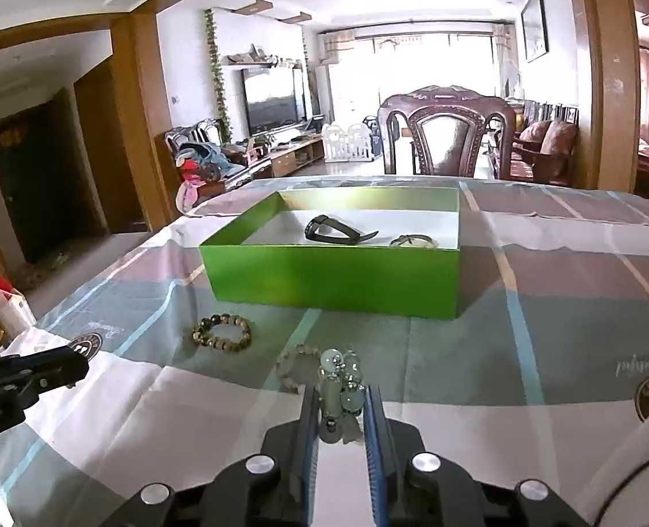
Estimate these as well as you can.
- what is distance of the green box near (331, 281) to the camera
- Around 0.340 m.
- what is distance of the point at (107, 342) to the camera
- Around 0.363 m.
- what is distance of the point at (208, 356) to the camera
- Around 0.318 m.
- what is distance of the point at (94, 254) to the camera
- Around 3.271 m.
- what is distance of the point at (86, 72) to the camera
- Around 2.911 m.
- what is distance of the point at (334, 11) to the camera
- Around 4.494 m.
